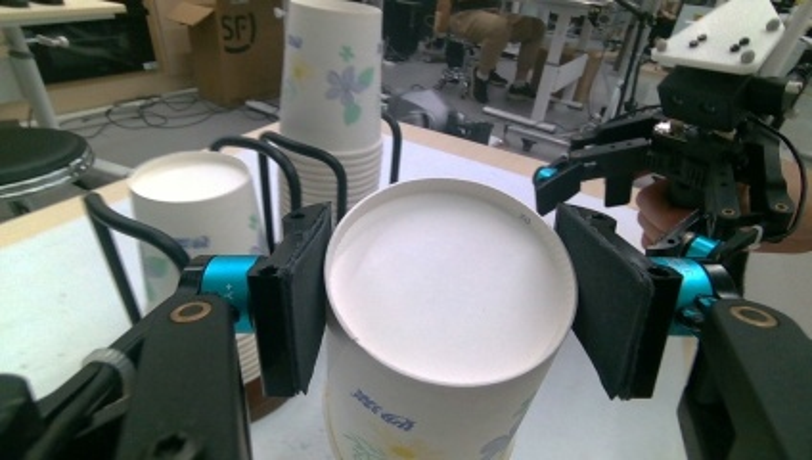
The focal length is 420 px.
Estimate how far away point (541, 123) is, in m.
2.615
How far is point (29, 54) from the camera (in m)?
1.399
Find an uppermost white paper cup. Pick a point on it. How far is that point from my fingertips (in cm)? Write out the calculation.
Where the fingertips would meet: pixel (444, 253), depth ≈ 11.2 cm
Uppermost white paper cup: pixel (449, 276), depth ≈ 9.2 cm
Ahead = object depth − fingertip depth = 9.2 − 11.2 = -2.0 cm
Right of the fingertips ≈ -0.1 cm
Down from the fingertips ≈ 0.4 cm
Straight-line distance = √(ahead² + right² + down²) = √((-2.0)² + (-0.1)² + 0.4²) = 2.0 cm
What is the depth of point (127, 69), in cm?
221.3
